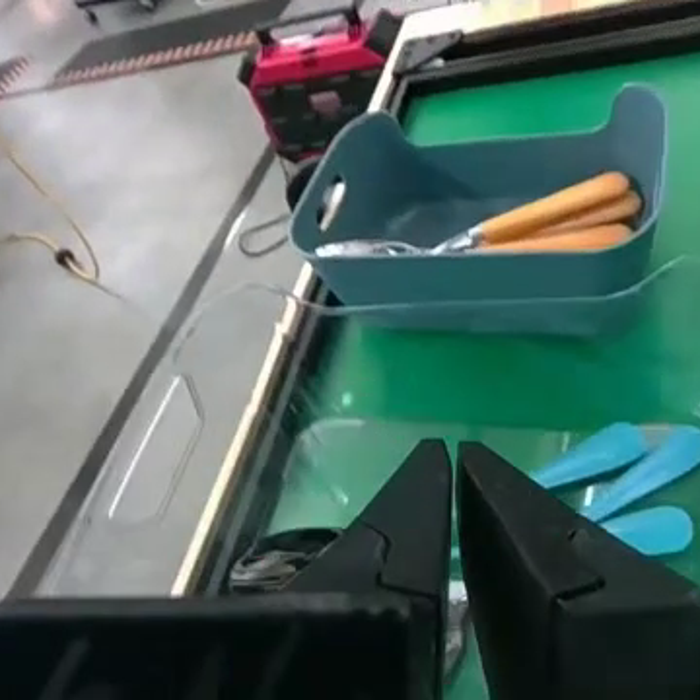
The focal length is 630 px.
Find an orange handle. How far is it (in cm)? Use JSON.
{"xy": [572, 201], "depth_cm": 37.7}
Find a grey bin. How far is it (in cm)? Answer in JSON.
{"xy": [424, 191], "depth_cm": 45.5}
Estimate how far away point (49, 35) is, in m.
3.946
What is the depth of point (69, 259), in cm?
224.6
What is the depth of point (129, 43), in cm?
348.2
